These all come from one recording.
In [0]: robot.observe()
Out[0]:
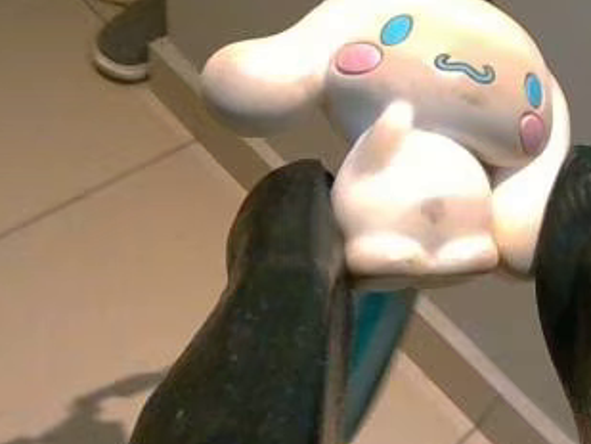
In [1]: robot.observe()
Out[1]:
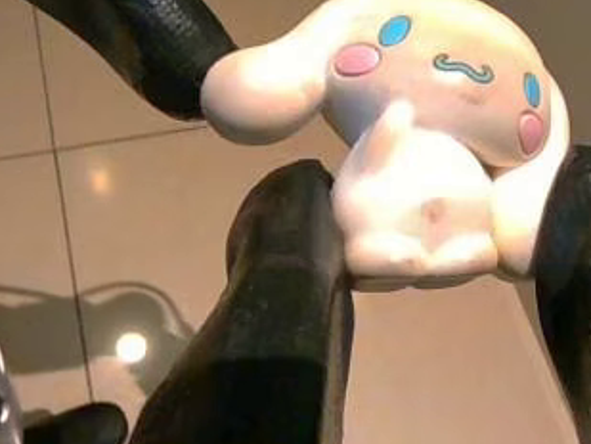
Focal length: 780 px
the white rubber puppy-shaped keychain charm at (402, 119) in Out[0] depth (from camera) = 89 mm
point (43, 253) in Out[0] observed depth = 985 mm
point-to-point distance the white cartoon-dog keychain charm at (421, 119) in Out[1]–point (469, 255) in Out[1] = 17 mm
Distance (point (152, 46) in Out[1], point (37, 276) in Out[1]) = 857 mm
